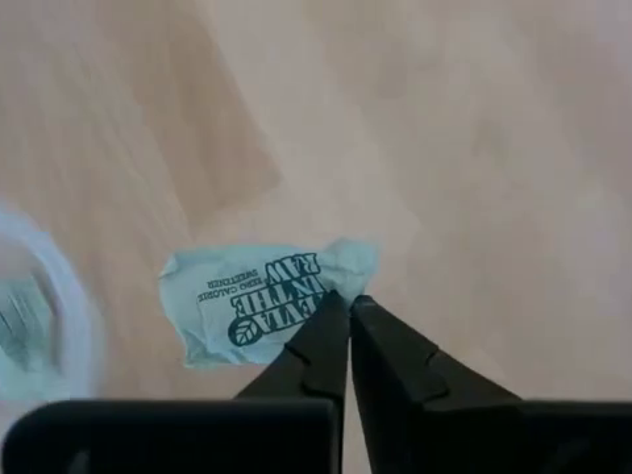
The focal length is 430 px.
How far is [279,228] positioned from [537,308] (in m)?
0.122

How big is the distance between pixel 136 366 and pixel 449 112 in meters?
0.189

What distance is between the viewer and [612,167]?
21.2cm

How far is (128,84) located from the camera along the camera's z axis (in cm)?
21.0

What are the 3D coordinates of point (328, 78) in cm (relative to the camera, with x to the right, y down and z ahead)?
(0.6, -8.0, 21.6)

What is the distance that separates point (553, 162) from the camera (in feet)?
0.693

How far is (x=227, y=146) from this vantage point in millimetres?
205

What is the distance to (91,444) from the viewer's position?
0.035 m

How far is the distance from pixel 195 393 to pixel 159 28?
0.593 feet

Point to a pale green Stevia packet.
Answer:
(263, 306)

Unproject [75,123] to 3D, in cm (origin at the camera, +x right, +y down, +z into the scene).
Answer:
(-11.7, -5.5, 20.4)

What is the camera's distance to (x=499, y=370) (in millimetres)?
187

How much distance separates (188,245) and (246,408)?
16.7 cm

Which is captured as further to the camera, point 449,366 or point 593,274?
point 593,274

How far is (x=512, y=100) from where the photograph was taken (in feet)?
0.715

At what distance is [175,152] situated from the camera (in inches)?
7.98

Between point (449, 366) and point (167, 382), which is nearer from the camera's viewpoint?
point (449, 366)

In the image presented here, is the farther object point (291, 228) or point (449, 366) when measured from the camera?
point (291, 228)
